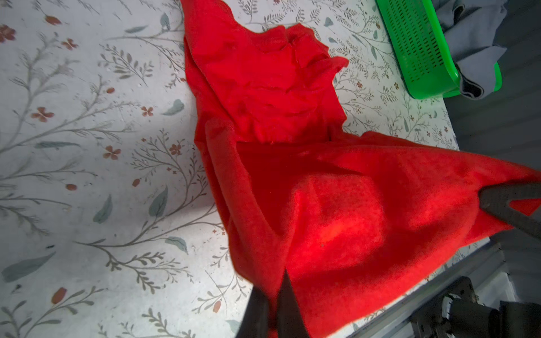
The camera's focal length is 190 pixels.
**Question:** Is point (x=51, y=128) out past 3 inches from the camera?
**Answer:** Yep.

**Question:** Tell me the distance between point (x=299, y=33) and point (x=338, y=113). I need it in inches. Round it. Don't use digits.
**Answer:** Five inches.

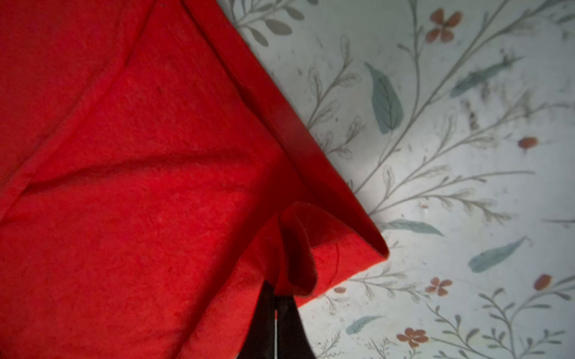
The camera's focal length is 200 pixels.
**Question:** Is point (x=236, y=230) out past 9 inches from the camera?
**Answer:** Nope.

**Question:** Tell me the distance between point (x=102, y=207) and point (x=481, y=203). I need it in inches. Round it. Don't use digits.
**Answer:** Ten inches.

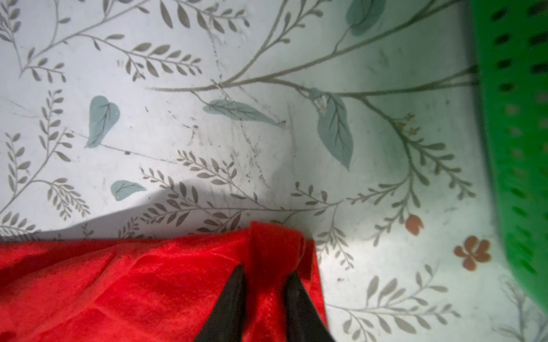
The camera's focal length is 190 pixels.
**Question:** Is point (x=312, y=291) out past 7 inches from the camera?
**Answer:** Nope.

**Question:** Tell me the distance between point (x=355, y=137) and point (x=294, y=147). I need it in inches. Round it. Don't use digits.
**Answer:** One inch.

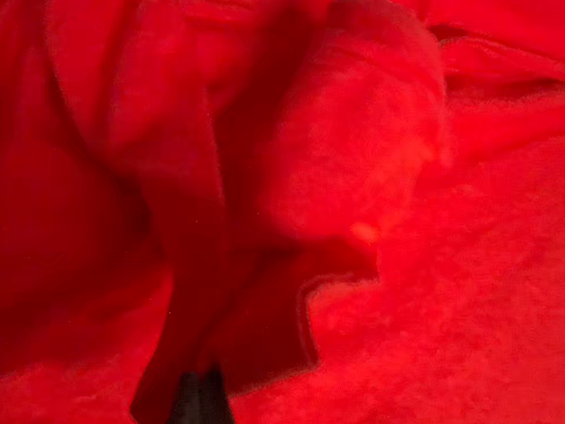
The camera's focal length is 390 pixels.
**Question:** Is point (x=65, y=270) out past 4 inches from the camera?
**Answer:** Yep.

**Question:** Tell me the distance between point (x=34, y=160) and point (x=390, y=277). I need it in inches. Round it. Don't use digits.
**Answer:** Six inches.

